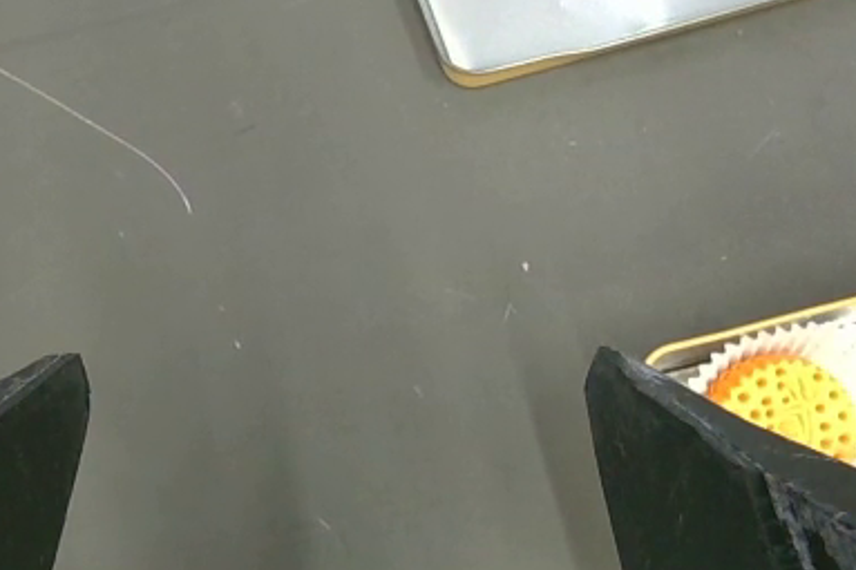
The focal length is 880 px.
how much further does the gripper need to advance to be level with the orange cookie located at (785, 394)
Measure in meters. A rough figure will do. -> 0.06m
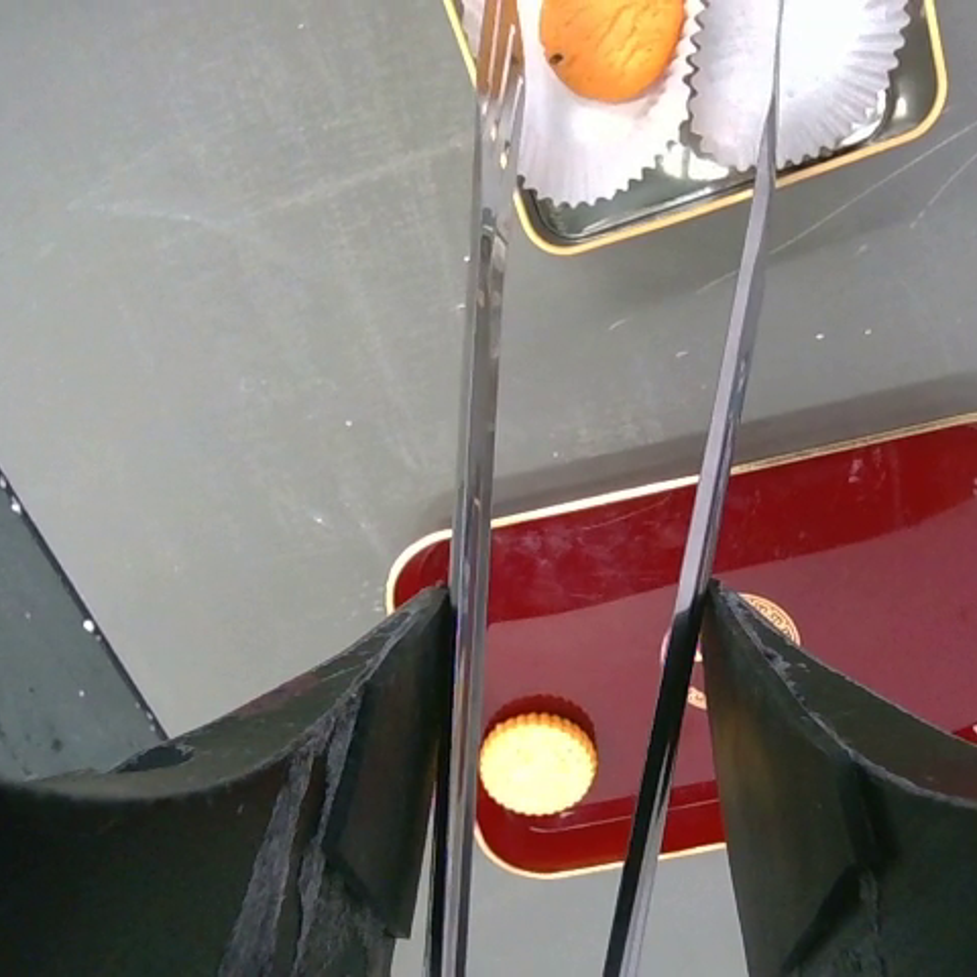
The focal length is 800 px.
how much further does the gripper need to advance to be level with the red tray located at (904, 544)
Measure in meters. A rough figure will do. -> 0.10m
